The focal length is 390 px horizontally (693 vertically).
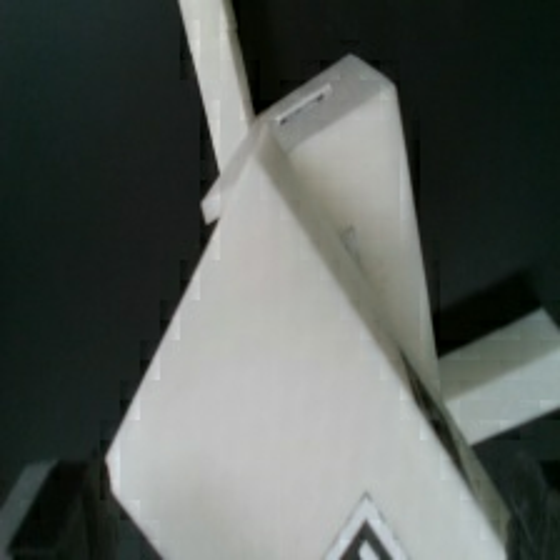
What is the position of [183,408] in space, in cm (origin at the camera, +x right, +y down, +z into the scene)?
(-2.3, 1.7, 8.9)

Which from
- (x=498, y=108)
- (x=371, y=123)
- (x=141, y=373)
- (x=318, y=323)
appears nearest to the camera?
(x=318, y=323)

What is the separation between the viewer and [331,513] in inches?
3.61

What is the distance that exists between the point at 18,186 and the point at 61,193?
2.9 cm

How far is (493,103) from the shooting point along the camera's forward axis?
232 mm

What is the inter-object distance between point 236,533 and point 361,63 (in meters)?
0.12

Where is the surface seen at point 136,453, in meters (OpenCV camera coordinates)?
(-0.034, 0.023, 0.092)

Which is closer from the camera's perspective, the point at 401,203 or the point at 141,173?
the point at 401,203

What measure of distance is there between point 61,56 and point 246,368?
218mm

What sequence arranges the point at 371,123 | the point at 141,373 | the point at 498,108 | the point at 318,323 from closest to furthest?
the point at 318,323, the point at 371,123, the point at 498,108, the point at 141,373

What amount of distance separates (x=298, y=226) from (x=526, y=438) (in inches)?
10.14

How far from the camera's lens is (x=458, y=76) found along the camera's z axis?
23.1 cm

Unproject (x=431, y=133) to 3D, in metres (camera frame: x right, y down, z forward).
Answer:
(0.088, -0.048, 0.237)

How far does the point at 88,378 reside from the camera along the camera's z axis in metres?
0.28

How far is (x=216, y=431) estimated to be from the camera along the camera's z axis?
0.09 meters

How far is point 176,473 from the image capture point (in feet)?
0.30

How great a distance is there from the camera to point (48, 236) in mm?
263

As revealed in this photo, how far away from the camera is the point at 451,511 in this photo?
3.52 inches

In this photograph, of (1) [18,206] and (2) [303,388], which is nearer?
(2) [303,388]

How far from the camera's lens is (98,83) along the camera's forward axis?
0.795ft

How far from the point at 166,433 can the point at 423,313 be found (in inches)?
2.87

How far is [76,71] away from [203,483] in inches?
8.22

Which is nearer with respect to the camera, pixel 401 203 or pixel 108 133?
pixel 401 203
